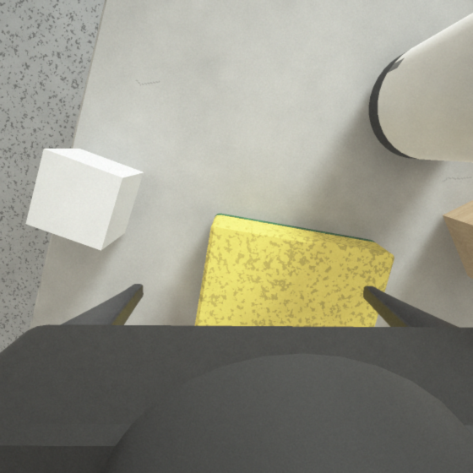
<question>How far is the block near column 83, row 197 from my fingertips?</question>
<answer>4.0 in</answer>
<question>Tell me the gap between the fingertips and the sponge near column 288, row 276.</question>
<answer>1.8 in</answer>
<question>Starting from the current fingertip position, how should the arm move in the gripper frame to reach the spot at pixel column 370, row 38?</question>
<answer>right by 2.7 in, up by 5.0 in, forward by 2.7 in</answer>
